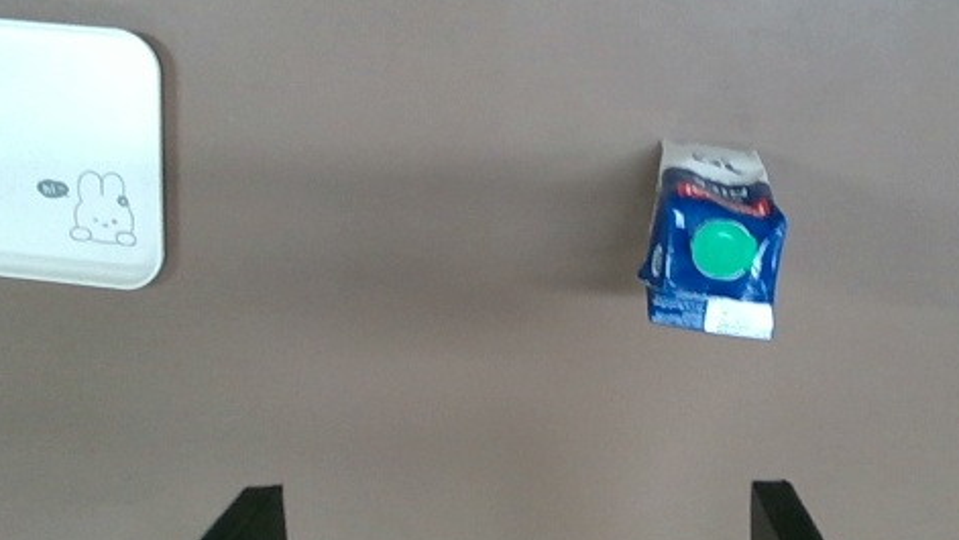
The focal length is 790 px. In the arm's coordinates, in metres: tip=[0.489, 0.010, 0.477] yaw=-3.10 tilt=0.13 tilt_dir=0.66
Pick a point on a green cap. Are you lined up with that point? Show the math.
Green cap: pixel (721, 241)
Going straight down, the gripper lands at: (613, 170)
Gap right in the picture ≈ 0.068 m
Gap up in the picture ≈ -0.012 m
Picture right, in the arm's axes = (cos(yaw), sin(yaw)) = (cos(-3.10), sin(-3.10)) = (-0.999, -0.042)
Picture up, in the arm's axes = (-sin(yaw), cos(yaw)) = (0.042, -0.999)
Move = gap right · picture right + gap up · picture up = 0.068 · (-0.999, -0.042) + (-0.012) · (0.042, -0.999) = (-0.068, 0.009) m
New position = tip + move = (0.489, 0.010) + (-0.068, 0.009) = (0.421, 0.019) m
Length of the move = √((-0.068)² + 0.009²) = 0.069 m
Lined up (within 0.02 m)? 0.069 ≥ 0.02, so no
